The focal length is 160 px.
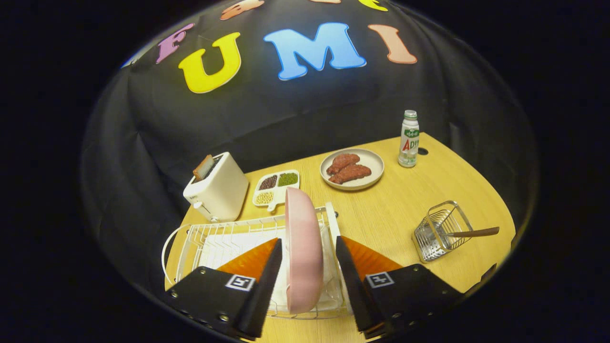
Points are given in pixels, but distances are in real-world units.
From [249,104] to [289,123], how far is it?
0.197m

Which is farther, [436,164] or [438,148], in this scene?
[438,148]

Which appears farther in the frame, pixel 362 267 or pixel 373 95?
pixel 373 95

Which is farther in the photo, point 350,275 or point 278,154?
point 278,154

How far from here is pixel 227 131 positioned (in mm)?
584

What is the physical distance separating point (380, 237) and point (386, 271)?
0.790 feet

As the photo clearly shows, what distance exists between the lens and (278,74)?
0.466 meters

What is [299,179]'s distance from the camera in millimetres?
530

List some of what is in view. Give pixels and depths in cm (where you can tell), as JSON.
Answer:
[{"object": "white wire dish rack", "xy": [215, 238]}, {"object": "pink round plate", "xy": [303, 253], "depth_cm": 11.1}]

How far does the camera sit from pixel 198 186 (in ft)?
1.103

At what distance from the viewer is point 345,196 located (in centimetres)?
40.9

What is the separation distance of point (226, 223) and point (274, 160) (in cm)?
44.3

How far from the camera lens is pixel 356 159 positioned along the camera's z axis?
51.7 cm

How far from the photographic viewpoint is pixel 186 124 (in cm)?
51.7

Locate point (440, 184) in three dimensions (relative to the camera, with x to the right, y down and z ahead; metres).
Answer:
(0.366, 0.022, 0.325)

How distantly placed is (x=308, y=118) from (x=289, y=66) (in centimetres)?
27.0

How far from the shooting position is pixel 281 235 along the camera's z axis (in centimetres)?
33.7

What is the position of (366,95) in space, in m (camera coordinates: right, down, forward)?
(0.236, -0.391, 0.536)
